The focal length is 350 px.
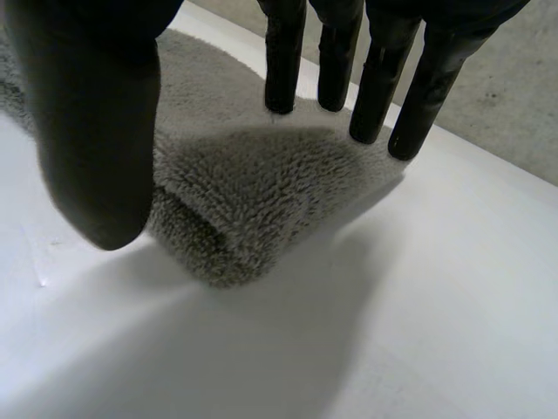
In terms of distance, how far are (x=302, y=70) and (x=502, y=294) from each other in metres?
0.48

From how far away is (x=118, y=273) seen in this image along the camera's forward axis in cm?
22.0

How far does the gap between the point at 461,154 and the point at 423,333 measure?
34.9cm

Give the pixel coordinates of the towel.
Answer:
(245,192)

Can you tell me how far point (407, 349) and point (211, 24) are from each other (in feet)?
2.27

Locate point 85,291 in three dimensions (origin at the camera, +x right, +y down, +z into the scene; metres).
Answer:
(-0.115, 0.051, 0.206)

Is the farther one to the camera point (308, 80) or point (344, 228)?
point (308, 80)

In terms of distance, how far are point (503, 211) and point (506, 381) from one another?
235 mm

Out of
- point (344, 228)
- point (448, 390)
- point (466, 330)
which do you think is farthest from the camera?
point (344, 228)

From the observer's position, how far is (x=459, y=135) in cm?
57.8

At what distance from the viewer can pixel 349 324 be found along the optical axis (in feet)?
0.78

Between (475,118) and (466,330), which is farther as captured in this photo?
(475,118)

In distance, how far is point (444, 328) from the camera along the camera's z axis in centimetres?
25.6

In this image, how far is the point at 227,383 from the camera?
18.9cm

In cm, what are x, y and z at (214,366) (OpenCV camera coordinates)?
(-3.5, 9.0, 19.4)

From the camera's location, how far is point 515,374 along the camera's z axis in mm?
242

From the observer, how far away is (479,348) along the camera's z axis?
0.25 metres

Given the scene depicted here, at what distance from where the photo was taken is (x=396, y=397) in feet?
0.68
